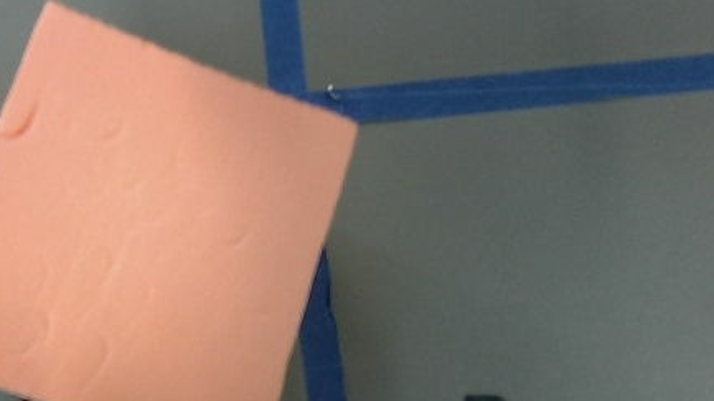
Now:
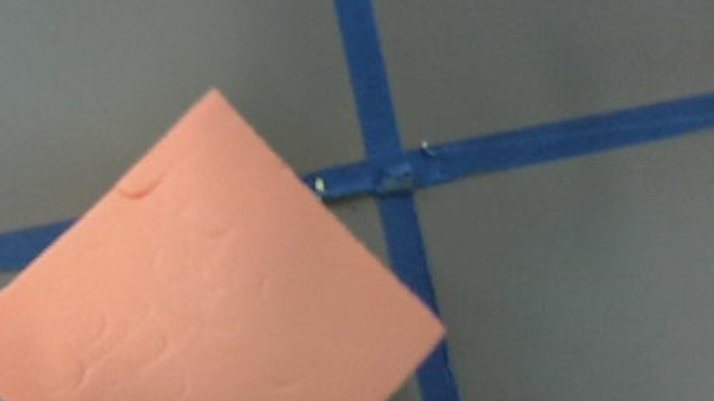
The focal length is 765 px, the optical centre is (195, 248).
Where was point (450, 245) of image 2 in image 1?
[346, 190]
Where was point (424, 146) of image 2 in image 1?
[329, 89]
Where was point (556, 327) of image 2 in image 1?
[443, 280]
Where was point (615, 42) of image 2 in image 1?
[534, 2]
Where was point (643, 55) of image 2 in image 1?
[561, 18]
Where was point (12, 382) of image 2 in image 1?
moved
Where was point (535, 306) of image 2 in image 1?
[424, 257]
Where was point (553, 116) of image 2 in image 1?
[462, 71]
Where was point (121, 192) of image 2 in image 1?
moved
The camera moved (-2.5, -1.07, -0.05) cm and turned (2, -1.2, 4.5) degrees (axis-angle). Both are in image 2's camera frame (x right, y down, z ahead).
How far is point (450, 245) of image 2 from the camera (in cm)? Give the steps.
Same point in image 1: (346, 190)
Lens distortion: small
Without the rotation = (346, 190) rotated by (-2, 1.2, -4.5) degrees = (358, 204)
Shift in x = 358 - 450 = -92 px
Pixels from centre = 358 - 195 = 163 px
Depth = (focal length * move right - pixels from centre * move ahead) / shift = (765 * (-2.5) - 163 * (-0.05)) / (-92) = (-1912.5 - (-8.15)) / (-92) = -1904.35 / (-92) = 20.7 cm
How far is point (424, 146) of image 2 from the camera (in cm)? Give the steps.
Same point in image 1: (329, 89)
Lens distortion: small
Without the rotation = (329, 89) rotated by (-2, 1.2, -4.5) degrees = (333, 106)
Shift in x = 333 - 424 = -91 px
Pixels from centre = 333 - 195 = 138 px
Depth = (focal length * move right - pixels from centre * move ahead) / shift = (765 * (-2.5) - 138 * (-0.05)) / (-91) = (-1912.5 - (-6.9)) / (-91) = -1905.6 / (-91) = 20.9 cm
